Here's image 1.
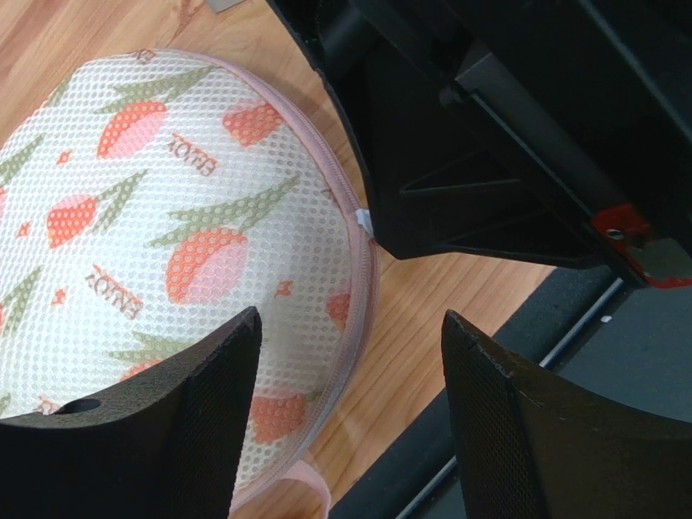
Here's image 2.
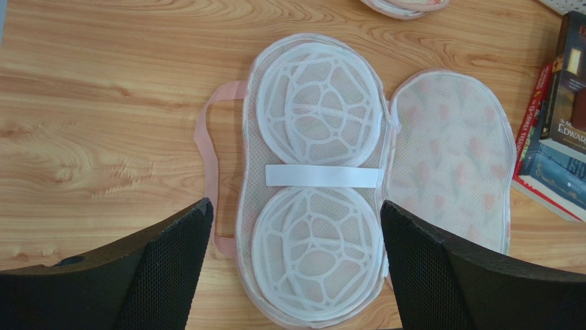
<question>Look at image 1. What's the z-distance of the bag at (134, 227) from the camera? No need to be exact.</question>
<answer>16 centimeters</answer>
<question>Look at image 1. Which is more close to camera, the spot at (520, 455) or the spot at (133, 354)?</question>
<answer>the spot at (520, 455)</answer>
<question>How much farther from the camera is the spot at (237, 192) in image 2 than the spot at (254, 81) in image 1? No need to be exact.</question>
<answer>16 centimeters</answer>
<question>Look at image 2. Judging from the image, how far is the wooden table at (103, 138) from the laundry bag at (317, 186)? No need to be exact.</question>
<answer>23 centimeters</answer>
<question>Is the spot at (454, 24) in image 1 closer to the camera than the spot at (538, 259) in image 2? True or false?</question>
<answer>true</answer>
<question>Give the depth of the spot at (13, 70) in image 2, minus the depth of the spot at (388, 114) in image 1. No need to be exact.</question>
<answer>19 centimeters</answer>
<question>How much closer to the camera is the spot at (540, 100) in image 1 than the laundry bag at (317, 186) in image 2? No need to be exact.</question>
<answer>27 centimeters</answer>
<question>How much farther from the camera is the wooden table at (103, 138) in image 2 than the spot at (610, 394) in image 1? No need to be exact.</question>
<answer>12 centimeters</answer>
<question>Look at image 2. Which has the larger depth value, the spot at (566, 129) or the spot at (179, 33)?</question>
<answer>the spot at (566, 129)</answer>
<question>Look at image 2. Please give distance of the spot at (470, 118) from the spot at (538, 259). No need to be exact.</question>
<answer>22 centimeters</answer>
